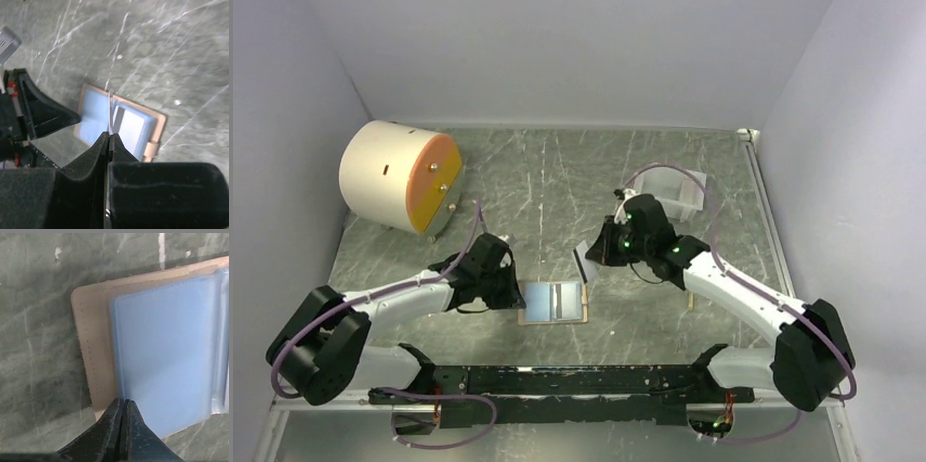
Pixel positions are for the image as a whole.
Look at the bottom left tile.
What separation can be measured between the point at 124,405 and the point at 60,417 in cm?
3.8

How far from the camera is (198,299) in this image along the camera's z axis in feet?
0.480

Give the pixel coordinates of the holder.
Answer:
(94, 333)

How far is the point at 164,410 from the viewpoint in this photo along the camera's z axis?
16.7cm

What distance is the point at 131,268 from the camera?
13.3cm

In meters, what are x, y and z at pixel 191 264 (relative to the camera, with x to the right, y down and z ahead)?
(0.038, -0.041, 0.143)

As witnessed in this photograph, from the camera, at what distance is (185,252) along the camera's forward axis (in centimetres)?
14.1

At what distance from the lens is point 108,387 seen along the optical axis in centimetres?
15.0

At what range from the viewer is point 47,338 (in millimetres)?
130

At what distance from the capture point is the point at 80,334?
13.4cm

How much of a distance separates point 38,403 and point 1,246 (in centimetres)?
7.0

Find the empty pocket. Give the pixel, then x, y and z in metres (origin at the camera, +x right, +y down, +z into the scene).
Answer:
[163, 362], at (0.026, 0.008, 0.153)

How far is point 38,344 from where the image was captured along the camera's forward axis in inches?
5.11

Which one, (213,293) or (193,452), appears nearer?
(213,293)

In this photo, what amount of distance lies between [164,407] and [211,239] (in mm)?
93

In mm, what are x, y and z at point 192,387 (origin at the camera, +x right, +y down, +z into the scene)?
(46, 23, 168)

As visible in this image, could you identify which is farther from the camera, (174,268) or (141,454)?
(174,268)

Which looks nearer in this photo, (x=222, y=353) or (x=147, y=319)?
(x=147, y=319)

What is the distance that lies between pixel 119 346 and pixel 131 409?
33 millimetres
